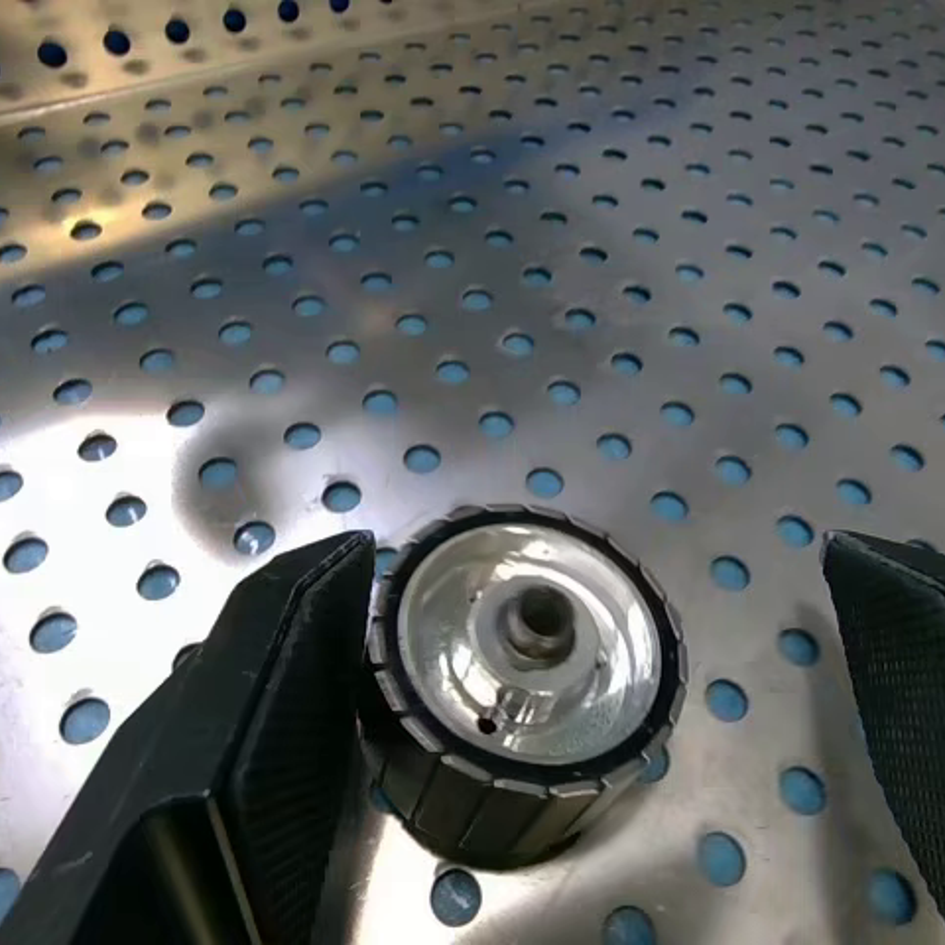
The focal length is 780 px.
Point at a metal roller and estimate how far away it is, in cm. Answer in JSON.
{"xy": [524, 684], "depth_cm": 8.3}
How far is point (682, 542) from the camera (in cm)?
12.4
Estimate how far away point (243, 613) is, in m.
0.07
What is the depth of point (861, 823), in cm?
10.0
